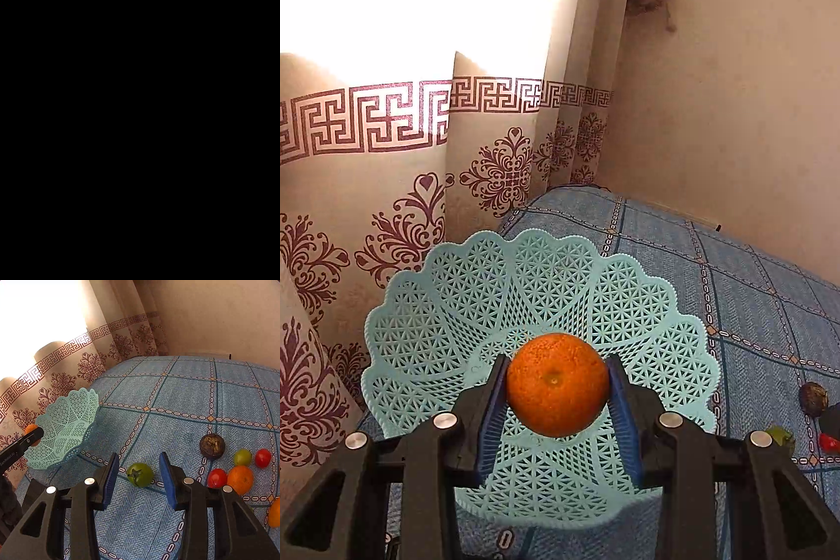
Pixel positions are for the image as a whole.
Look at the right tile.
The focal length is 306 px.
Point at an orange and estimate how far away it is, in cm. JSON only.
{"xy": [557, 384], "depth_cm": 9.3}
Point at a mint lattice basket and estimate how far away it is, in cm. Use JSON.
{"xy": [441, 320], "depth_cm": 21.2}
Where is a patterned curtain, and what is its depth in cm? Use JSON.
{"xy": [327, 200], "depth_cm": 18.5}
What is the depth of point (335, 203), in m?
0.188
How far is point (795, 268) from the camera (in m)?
0.463
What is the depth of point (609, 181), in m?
1.228
